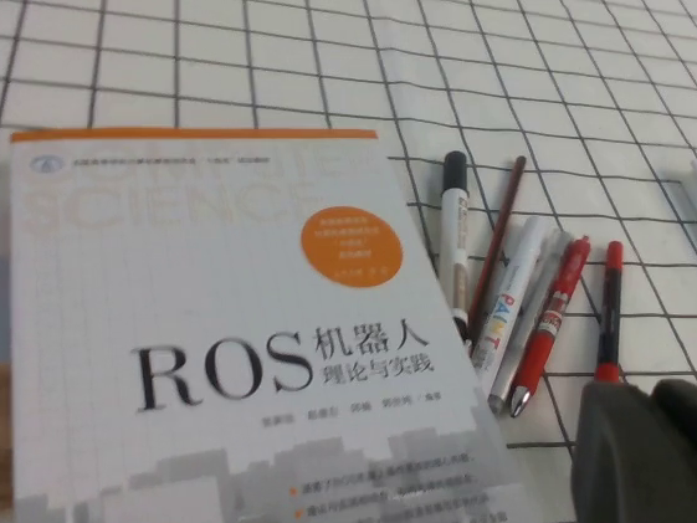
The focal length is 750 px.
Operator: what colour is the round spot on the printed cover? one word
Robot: Orange
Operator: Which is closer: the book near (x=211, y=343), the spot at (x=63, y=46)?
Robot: the book near (x=211, y=343)
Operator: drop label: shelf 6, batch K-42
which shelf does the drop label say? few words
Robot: Shelf 6
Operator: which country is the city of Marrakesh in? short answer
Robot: Morocco
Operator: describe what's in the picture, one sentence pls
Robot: A ROS textbook with Chinese text on its cover lies on a white cloth with a dark grid, next to several pens and markers, with a dark object at the bottom right corner.
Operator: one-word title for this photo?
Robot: Stationery
